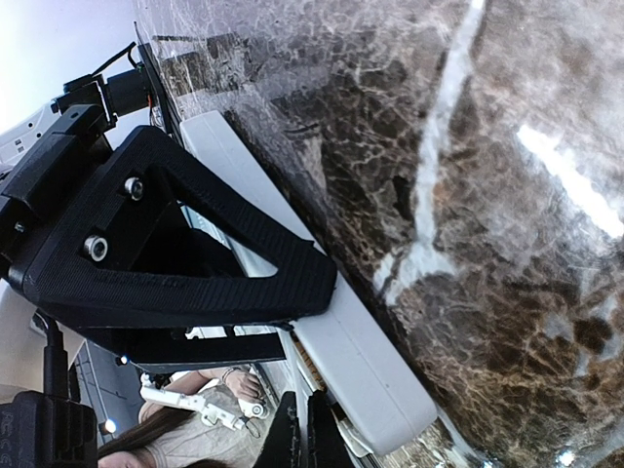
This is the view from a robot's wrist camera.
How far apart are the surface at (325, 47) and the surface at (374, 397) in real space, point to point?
3.1 inches.
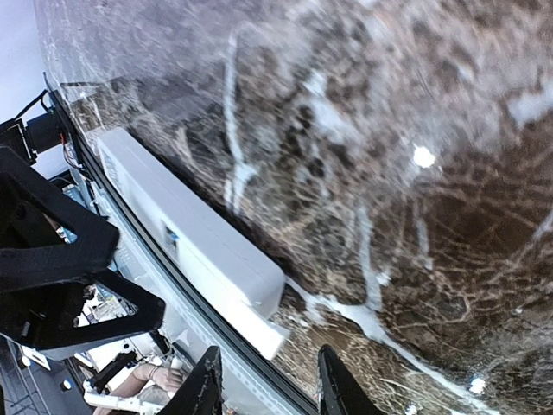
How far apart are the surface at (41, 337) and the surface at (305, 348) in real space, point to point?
5.4 inches.
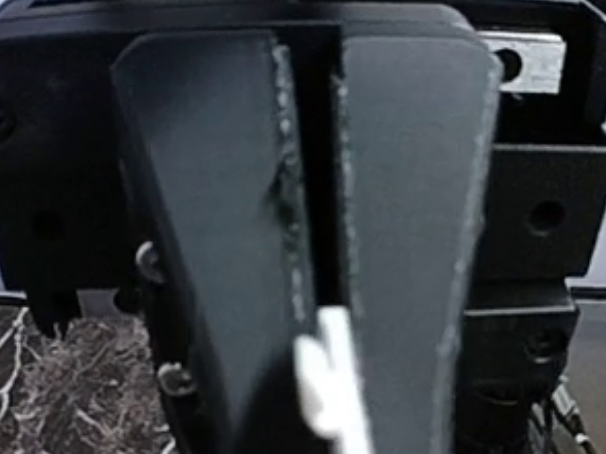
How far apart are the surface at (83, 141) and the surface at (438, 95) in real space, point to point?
1.9 inches.
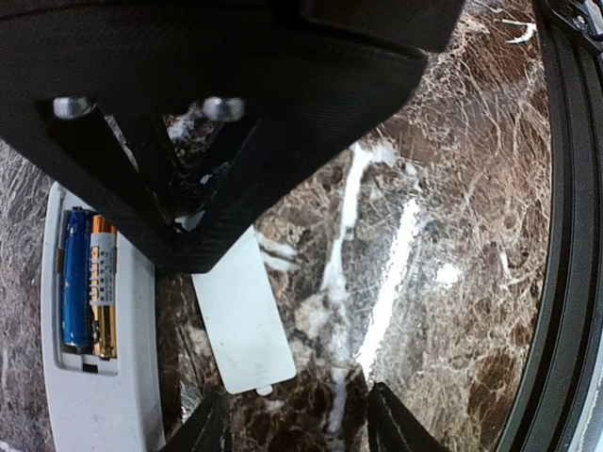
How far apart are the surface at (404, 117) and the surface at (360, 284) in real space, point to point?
2.8 inches.
